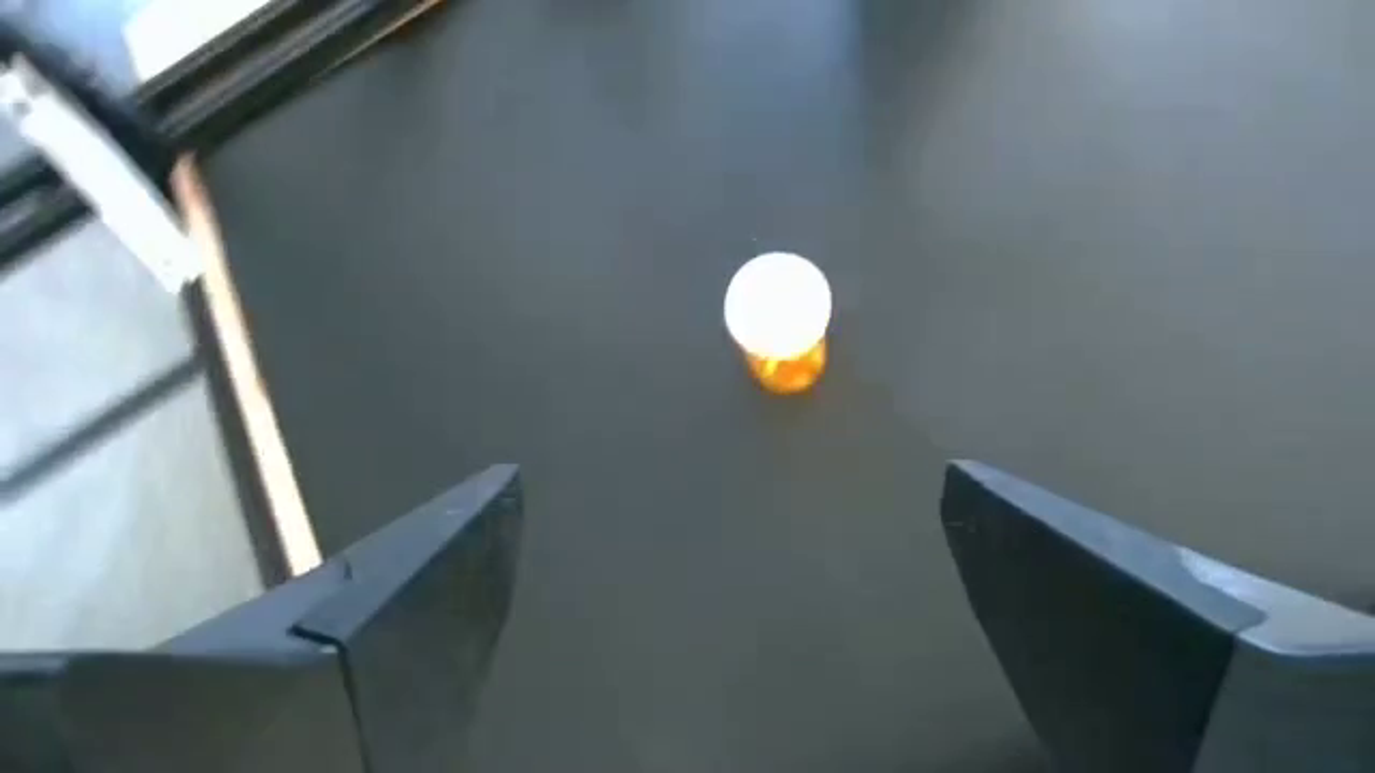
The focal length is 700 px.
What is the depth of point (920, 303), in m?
0.36
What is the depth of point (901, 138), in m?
0.40
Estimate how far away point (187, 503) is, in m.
0.43
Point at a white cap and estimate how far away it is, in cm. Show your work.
Position in the image: (780, 288)
Endpoints: (725, 305), (830, 305)
Size in pixels = 830 - 725 = 105 px
Real size ~ 4.6 cm
Distance = focal length * real size / size in pixels = 700 * 4.6 / 105 = 30.7 cm
